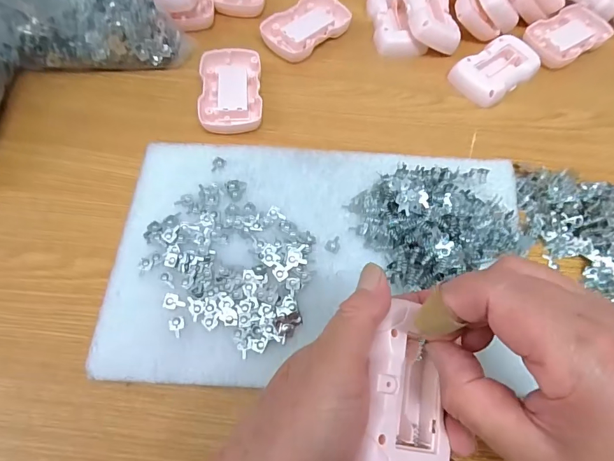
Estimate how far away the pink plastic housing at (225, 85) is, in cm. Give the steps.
Endpoints: (229, 48), (229, 134)
True size ≈ 7.8 cm
Size in pixels = 134 − 48 = 86 px
Focal length ≈ 400 px
Distance = focal length × true size ÷ size in pixels = 400 × 7.8 ÷ 86 = 36.3 cm
